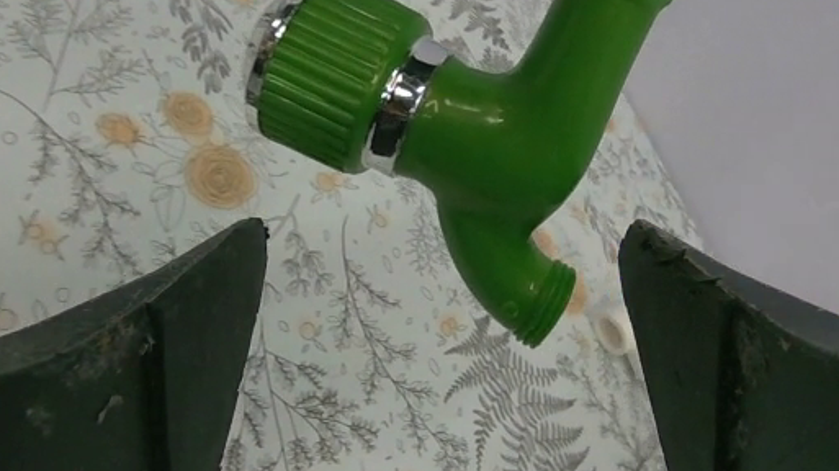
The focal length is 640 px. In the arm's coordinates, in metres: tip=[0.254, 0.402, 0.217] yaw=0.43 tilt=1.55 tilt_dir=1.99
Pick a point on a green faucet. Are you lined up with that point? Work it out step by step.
Green faucet: at (502, 118)
Going straight down, the gripper lands at: (441, 236)
Gap right in the image ≈ -0.013 m (as if seen from straight overhead; perspective puts the point's pixel right of the landing spot)
Gap up in the image ≈ 0.002 m
Image right, in the arm's axes = (cos(yaw), sin(yaw)) = (cos(0.43), sin(0.43)) = (0.909, 0.417)
Image up, in the arm's axes = (-sin(yaw), cos(yaw)) = (-0.417, 0.909)
Move = gap right × image right + gap up × image up = -0.013 × (0.909, 0.417) + 0.002 × (-0.417, 0.909) = (-0.013, -0.004) m
Goal = tip + move = (0.254, 0.402) + (-0.013, -0.004) = (0.241, 0.398) m
Distance to move = √((-0.013)² + (-0.004)²) = 0.014 m
Lined up (within 0.02 m)? 0.014 < 0.02, so yes
